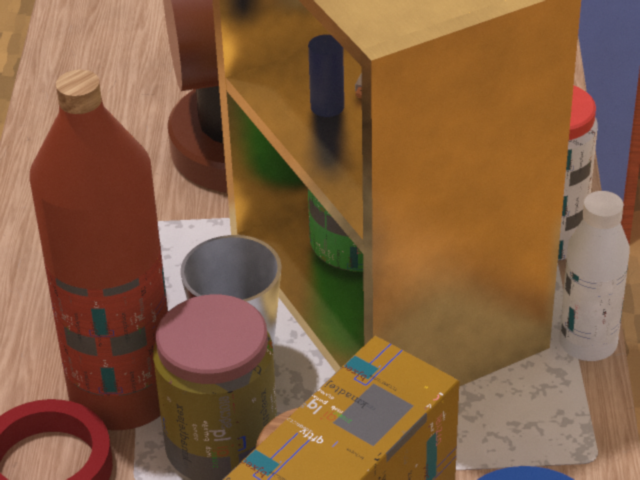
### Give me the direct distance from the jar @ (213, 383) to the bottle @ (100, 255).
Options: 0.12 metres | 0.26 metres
0.12 metres

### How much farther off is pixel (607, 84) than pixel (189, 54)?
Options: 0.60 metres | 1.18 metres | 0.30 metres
1.18 metres

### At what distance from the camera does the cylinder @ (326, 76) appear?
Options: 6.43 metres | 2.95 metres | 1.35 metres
1.35 metres

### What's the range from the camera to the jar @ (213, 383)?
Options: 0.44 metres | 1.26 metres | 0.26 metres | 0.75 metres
1.26 metres

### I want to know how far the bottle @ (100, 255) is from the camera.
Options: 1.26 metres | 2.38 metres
1.26 metres

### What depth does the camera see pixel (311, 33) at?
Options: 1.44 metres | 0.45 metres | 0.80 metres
1.44 metres

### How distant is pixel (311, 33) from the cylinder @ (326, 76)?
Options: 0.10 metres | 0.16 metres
0.10 metres

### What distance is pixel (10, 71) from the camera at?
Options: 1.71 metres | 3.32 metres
3.32 metres

